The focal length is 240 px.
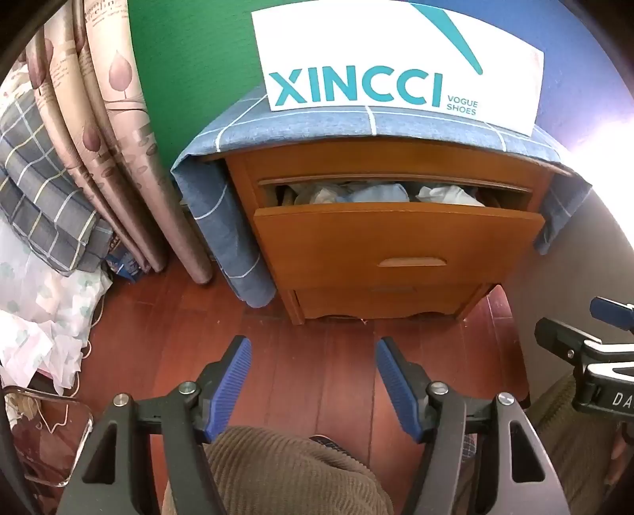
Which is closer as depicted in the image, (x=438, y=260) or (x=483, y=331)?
(x=438, y=260)

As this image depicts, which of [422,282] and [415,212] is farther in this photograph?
[422,282]

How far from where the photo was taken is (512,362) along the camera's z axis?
44.1 cm

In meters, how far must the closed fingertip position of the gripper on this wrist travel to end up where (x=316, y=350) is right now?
0.44

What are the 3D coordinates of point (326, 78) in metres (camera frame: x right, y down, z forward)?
(0.012, -0.177, 0.170)

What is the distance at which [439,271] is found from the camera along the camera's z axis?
1.033 ft

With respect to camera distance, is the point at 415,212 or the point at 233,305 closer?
the point at 415,212

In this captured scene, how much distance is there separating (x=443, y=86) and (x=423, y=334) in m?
0.52

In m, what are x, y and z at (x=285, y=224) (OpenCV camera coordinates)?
(-0.030, -0.053, 0.262)

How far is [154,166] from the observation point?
39.7cm

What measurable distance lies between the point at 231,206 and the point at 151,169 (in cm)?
28.6

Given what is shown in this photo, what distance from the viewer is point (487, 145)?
0.15 m

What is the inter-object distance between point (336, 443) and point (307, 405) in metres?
0.11

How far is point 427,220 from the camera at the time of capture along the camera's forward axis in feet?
0.79

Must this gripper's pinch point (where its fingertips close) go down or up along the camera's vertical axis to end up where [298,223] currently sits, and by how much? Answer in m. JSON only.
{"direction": "up", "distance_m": 0.087}

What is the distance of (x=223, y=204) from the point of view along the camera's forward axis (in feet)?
0.89

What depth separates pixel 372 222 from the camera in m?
0.25

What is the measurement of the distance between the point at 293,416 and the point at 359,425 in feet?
0.47

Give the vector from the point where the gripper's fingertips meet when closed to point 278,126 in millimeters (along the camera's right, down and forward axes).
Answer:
(-28, -151, 38)

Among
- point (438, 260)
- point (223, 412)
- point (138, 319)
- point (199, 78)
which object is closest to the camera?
point (223, 412)

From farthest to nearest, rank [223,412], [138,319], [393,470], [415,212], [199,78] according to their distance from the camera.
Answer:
[138,319]
[199,78]
[393,470]
[415,212]
[223,412]

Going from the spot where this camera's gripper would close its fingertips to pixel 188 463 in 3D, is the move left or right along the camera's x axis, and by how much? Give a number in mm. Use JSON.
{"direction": "left", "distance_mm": 31}

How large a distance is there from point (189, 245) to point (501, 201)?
2.279ft

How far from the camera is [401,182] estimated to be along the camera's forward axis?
300 millimetres

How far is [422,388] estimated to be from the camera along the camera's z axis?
0.07 metres

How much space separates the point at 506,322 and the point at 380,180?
0.56 m

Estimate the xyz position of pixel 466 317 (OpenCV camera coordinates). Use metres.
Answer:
(0.400, 0.117, 0.538)
